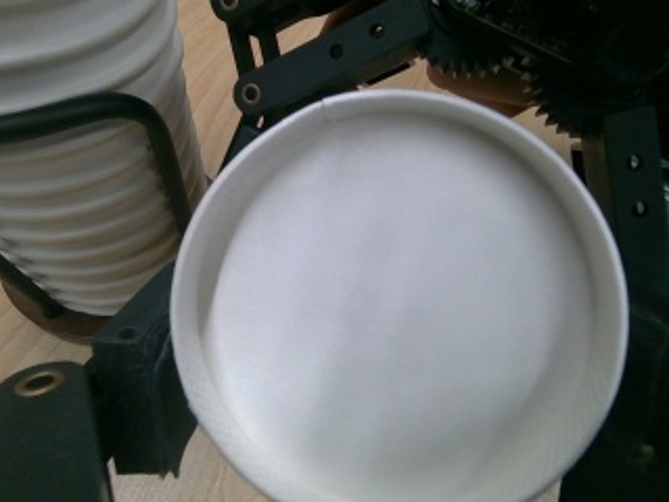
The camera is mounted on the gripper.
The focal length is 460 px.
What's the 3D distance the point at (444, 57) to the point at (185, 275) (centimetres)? 7
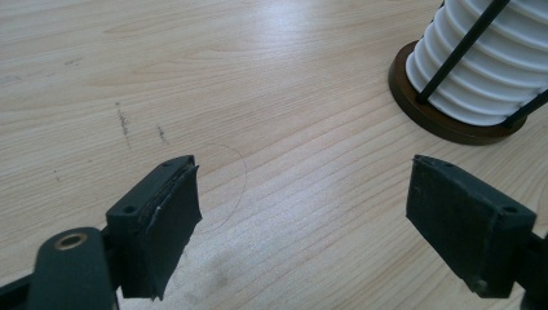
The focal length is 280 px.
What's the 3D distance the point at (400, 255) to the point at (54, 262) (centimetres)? 16
